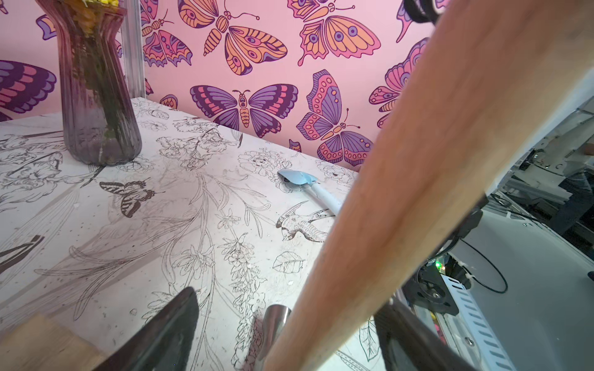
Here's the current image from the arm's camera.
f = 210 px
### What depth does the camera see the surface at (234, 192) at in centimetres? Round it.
About 39 cm.

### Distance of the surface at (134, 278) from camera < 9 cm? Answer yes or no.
No

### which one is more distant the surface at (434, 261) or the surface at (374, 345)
The surface at (434, 261), I'd say.

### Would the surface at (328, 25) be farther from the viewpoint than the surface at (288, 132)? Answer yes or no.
No

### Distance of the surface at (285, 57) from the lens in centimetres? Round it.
It's about 55 cm away.

